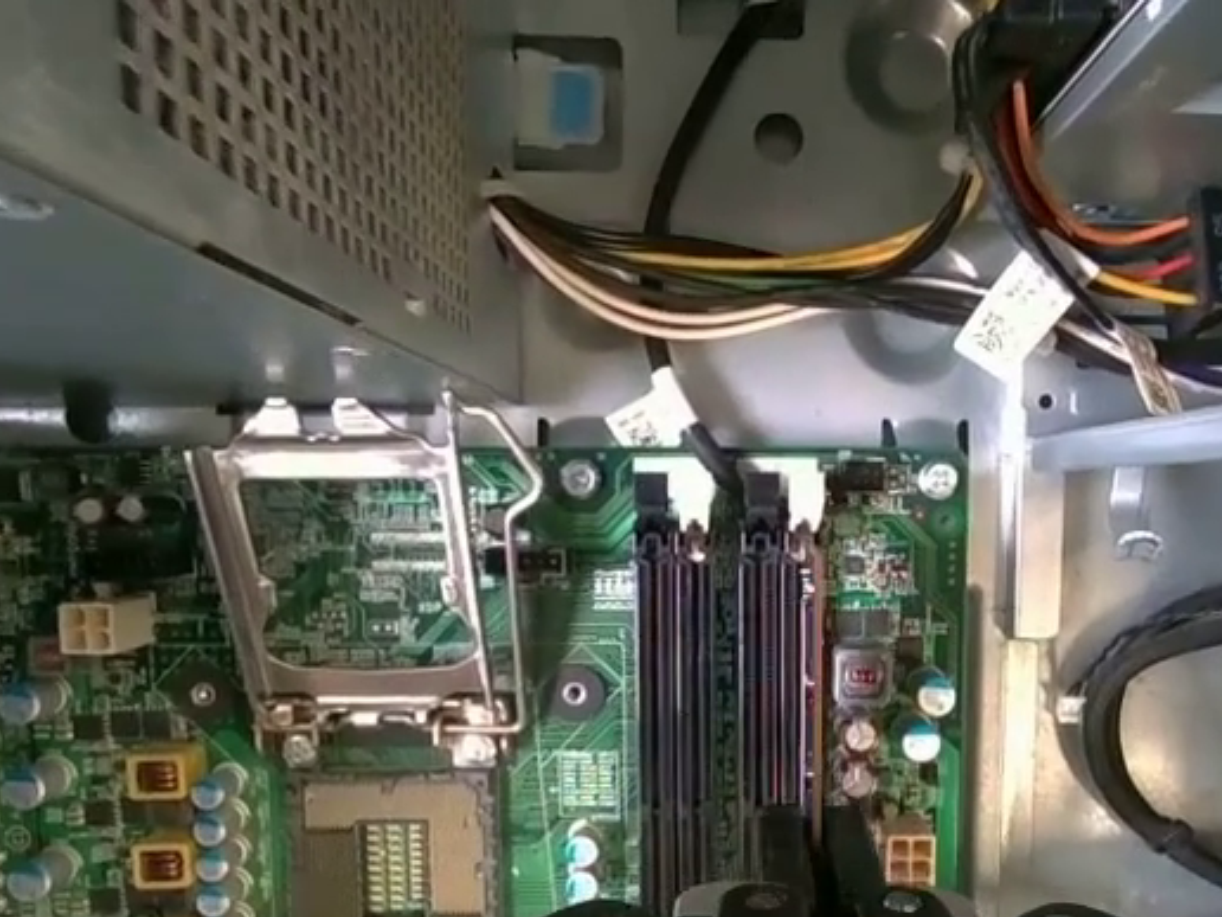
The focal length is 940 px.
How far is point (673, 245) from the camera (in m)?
0.18
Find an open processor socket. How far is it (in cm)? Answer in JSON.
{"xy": [387, 861], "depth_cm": 19.2}
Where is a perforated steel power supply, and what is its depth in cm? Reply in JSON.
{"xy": [228, 167], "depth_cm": 7.6}
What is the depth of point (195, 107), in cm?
7.0
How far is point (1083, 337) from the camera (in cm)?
18.4
